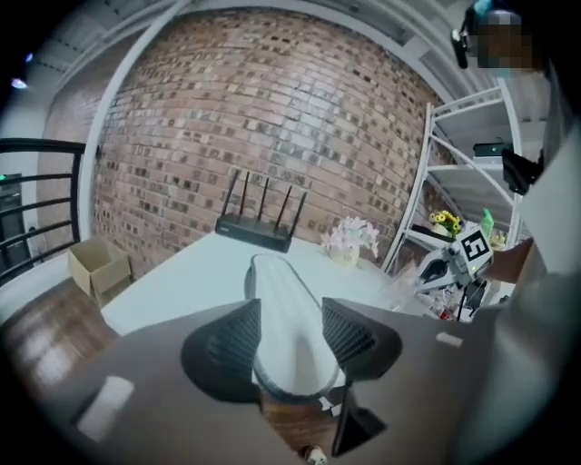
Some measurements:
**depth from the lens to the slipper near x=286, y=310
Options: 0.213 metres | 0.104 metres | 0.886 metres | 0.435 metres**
0.213 metres

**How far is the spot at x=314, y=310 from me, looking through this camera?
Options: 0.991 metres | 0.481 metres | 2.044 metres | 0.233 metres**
0.233 metres

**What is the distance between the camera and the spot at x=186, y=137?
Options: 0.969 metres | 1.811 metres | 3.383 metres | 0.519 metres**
0.519 metres

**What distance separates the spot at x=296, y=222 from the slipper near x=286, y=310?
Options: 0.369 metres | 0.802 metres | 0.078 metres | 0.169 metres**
0.369 metres

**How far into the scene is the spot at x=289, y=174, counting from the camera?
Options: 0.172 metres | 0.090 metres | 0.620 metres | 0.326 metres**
0.620 metres

